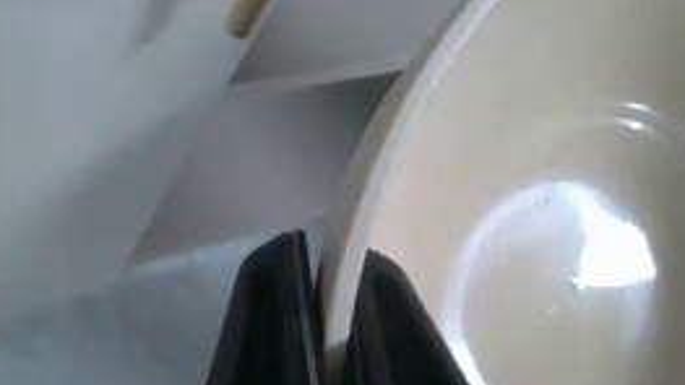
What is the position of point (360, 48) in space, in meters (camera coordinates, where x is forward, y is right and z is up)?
(0.588, 0.010, 0.095)

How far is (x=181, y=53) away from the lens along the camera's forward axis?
390 mm

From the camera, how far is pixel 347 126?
0.870 m

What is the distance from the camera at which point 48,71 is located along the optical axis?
35.5cm

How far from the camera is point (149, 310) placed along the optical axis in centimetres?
82.5

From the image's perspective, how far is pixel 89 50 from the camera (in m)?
0.354

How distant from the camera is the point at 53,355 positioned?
0.767 metres

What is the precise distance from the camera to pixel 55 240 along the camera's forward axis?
0.565m

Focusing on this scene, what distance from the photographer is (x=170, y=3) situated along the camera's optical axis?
0.348 meters

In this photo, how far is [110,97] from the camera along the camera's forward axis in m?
0.402

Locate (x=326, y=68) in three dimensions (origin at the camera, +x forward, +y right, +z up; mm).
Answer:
(570, -12, 79)

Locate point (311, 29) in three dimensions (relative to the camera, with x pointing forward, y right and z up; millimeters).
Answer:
(573, -22, 104)
